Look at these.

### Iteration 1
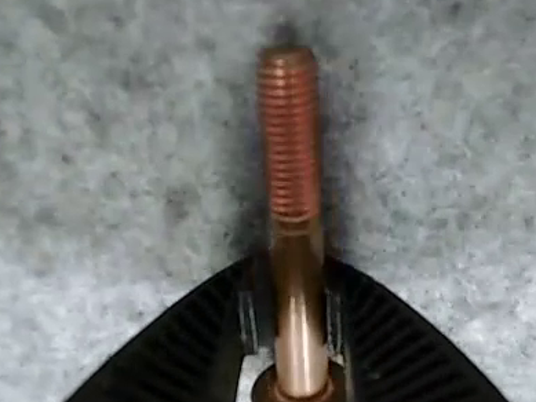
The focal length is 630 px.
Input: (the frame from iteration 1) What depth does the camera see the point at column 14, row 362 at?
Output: 5.5 in

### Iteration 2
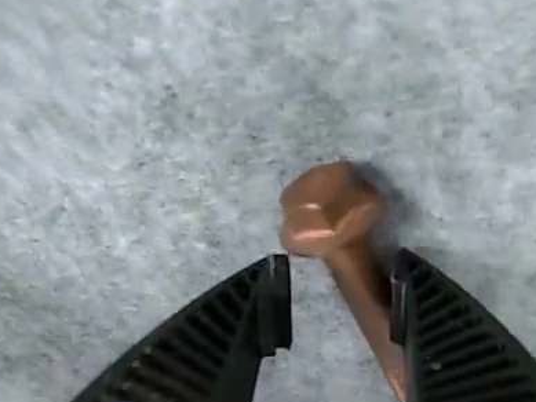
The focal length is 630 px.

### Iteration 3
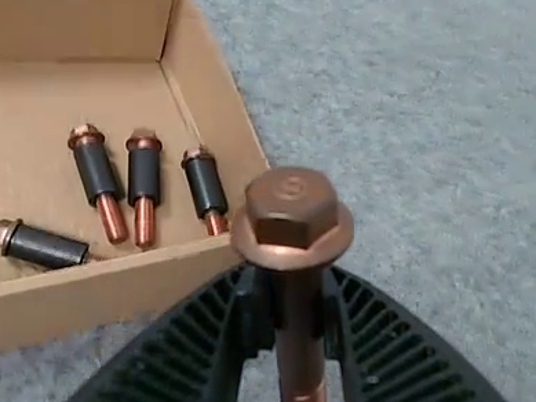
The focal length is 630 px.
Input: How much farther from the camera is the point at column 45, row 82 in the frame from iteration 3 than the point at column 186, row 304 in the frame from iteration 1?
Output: 12.3 in
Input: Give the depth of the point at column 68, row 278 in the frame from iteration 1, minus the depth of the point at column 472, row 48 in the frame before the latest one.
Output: 1.0 in
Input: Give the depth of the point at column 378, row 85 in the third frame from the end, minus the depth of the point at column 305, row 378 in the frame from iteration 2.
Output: -2.2 in
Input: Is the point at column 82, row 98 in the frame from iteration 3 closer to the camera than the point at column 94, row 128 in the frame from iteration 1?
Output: No
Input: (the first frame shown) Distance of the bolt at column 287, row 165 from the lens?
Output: 4.1 in
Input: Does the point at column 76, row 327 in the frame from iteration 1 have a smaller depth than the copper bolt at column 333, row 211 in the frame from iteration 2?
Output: No
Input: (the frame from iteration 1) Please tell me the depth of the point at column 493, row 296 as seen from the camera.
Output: 4.7 in
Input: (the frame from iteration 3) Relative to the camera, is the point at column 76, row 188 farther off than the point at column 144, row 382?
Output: Yes
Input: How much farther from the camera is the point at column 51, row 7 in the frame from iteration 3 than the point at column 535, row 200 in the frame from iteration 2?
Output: 11.1 in
